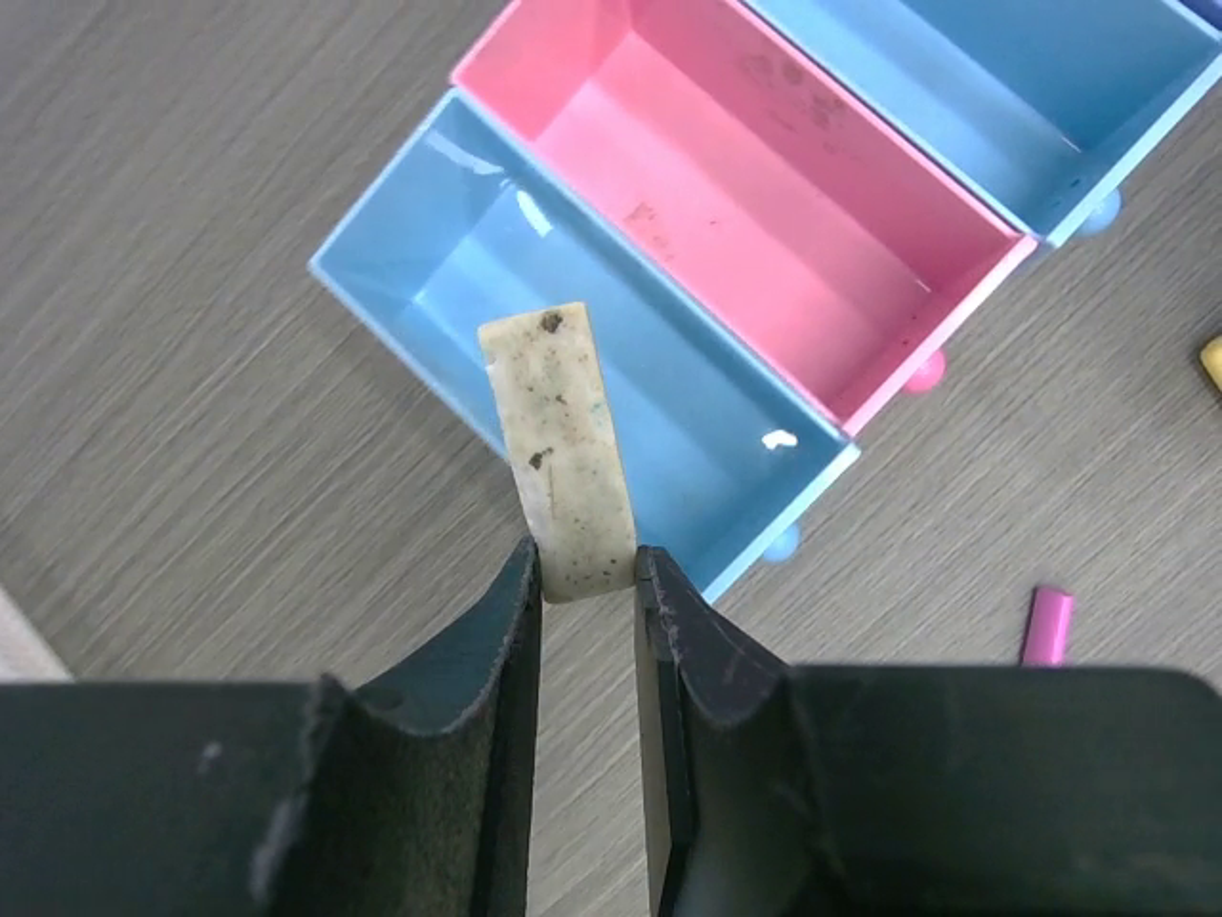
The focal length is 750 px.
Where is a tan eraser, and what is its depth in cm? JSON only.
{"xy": [541, 354], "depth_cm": 14.2}
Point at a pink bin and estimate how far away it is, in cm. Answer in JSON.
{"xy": [795, 214], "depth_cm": 28.4}
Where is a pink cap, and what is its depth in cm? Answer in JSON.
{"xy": [1054, 606], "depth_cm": 26.6}
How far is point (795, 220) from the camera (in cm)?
28.4
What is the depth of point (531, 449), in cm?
14.3
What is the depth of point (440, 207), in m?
0.27
